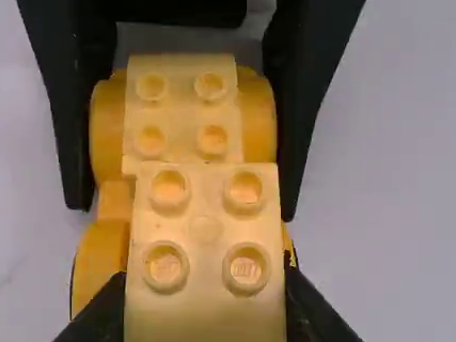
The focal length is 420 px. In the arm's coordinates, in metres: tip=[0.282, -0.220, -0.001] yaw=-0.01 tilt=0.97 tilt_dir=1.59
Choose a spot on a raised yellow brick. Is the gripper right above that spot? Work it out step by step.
Raised yellow brick: at (205, 330)
Where the gripper would land: (206, 292)
Error right in the image: about 0.000 m
Error up in the image: about -0.010 m
Image right, in the arm's axes = (cos(yaw), sin(yaw)) = (cos(-0.01), sin(-0.01)) = (1.000, -0.010)
Image up, in the arm's axes = (-sin(yaw), cos(yaw)) = (0.010, 1.000)
Move = error right * image right + error up * image up = 0.000 * (1.000, -0.010) + (-0.010) * (0.010, 1.000) = (0.000, -0.010) m
Target = tip + move = (0.282, -0.220) + (0.000, -0.010) = (0.282, -0.230) m
Length of the move = sqrt(0.000^2 + (-0.010)^2) = 0.010 m
Lined up (within 0.02 m)? 0.010 < 0.02, so yes
